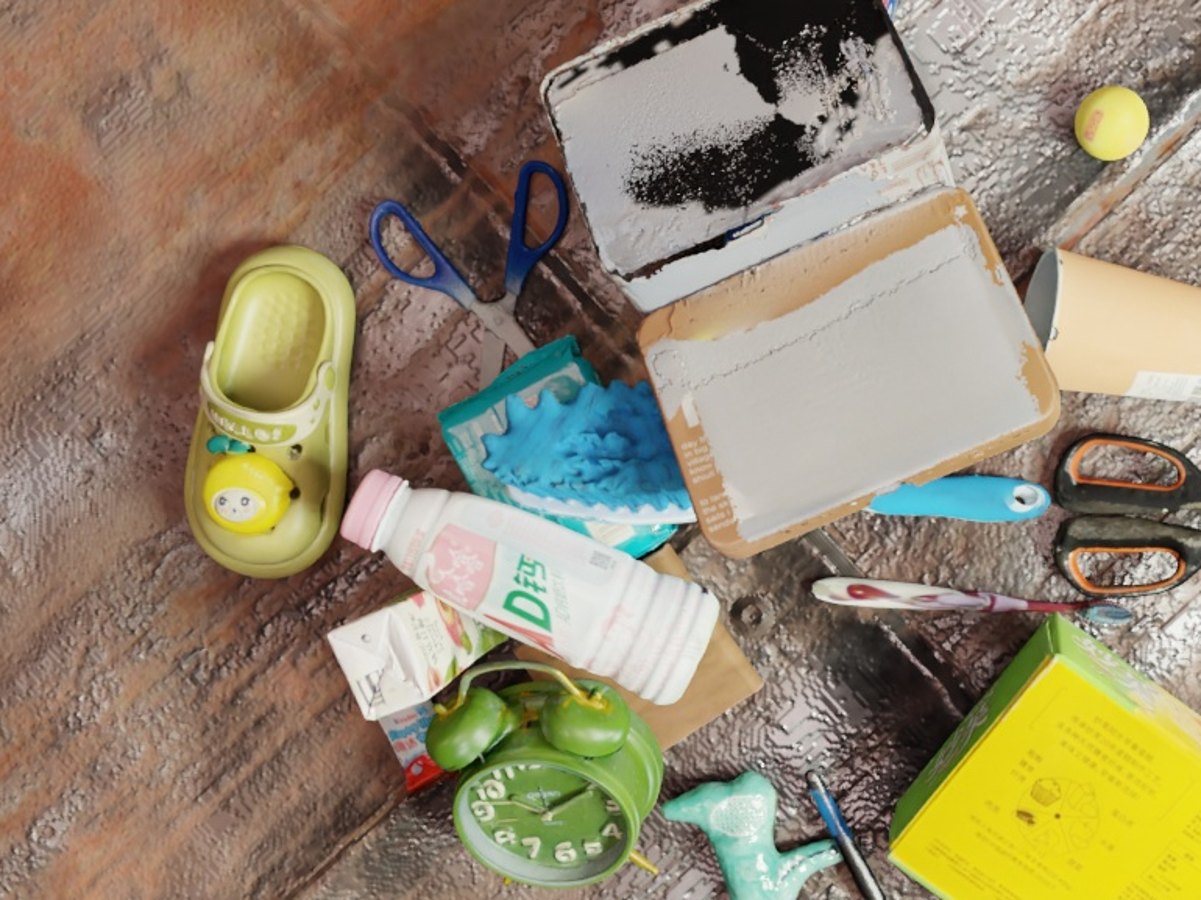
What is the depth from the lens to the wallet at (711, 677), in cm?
83.6
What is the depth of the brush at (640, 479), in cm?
76.6
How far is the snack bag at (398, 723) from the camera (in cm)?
83.5
